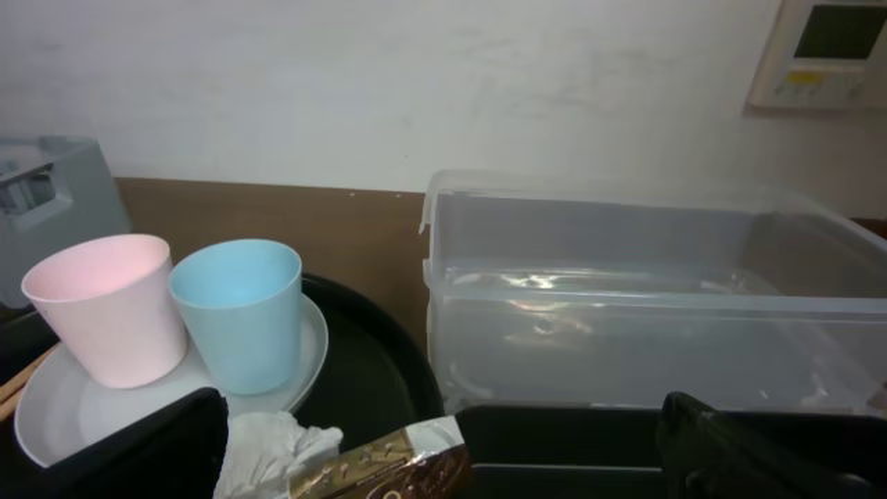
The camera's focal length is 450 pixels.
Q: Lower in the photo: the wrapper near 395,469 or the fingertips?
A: The wrapper near 395,469 is lower in the photo.
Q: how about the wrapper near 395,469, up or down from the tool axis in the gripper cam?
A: Down.
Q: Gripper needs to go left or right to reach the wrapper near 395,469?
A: Pretty sure it's left.
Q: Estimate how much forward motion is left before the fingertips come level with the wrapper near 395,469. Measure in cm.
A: Approx. 7 centimeters.
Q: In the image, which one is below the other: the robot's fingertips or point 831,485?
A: In the image, point 831,485 is below the robot's fingertips.
